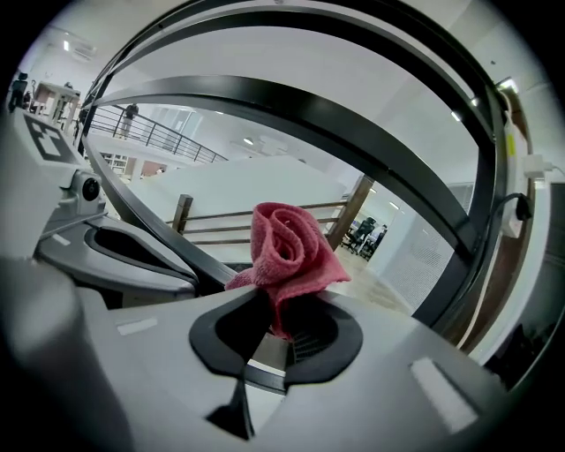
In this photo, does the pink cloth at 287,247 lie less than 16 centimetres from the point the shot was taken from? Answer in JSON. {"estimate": true}
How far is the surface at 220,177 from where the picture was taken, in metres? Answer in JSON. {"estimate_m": 1.482}
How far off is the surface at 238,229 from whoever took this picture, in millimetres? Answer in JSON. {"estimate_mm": 1476}
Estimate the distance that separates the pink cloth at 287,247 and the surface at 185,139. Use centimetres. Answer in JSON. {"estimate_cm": 609.6}
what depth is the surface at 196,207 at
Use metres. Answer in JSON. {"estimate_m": 1.568}
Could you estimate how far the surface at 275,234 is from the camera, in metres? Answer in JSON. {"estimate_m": 0.097}
